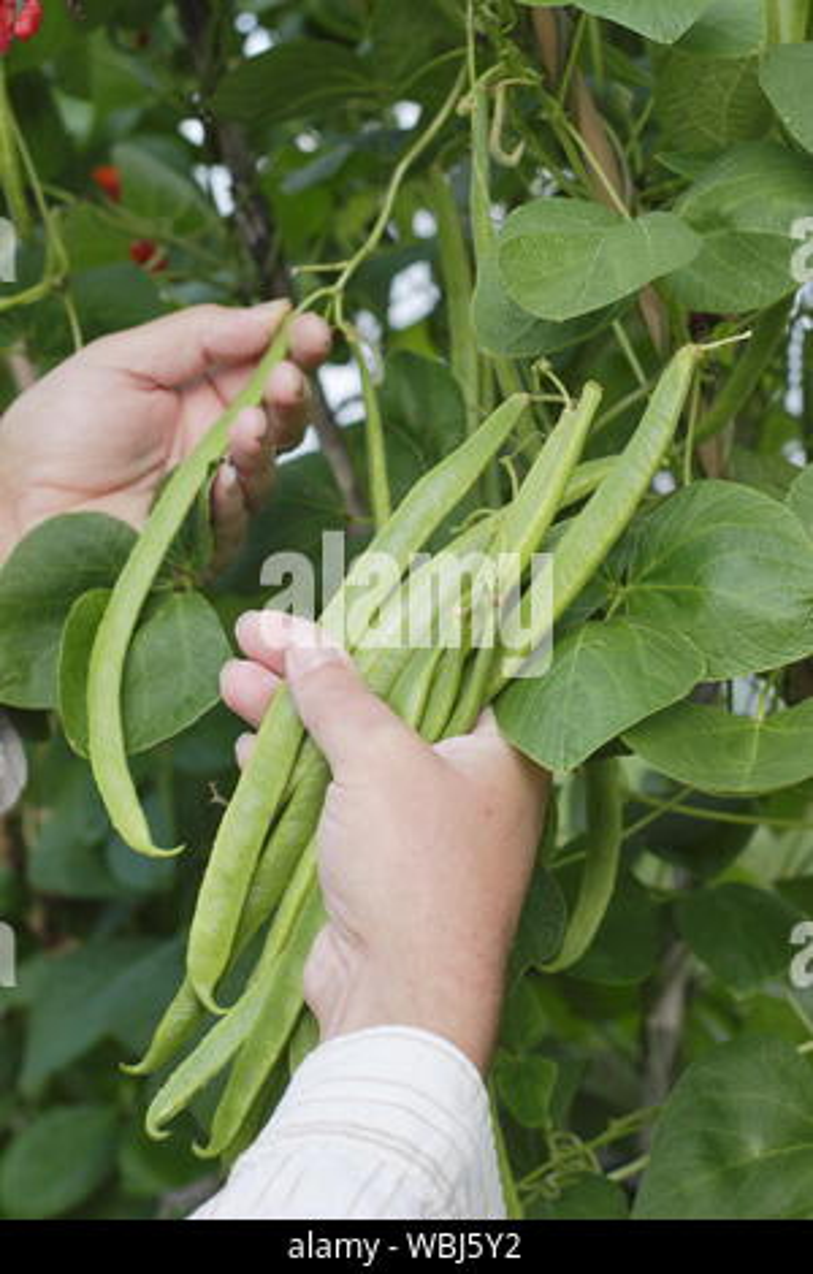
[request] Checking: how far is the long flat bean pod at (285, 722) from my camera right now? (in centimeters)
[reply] 102.7 centimetres
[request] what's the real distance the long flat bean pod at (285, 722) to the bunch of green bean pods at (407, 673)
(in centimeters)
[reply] 4.6 centimetres
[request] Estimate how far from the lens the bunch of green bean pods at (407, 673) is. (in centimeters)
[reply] 102.9 centimetres
